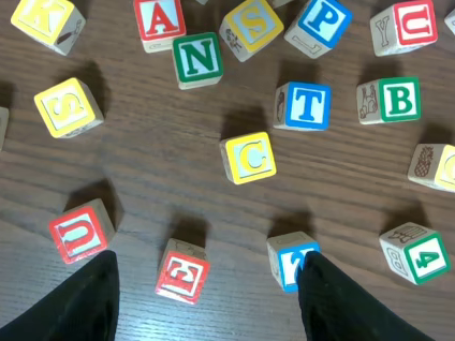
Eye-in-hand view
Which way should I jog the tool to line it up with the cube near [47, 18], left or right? Left.
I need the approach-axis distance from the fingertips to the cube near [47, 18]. About 0.160 m.
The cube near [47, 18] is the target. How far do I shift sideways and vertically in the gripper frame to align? Left: 0.099 m; up: 0.050 m.
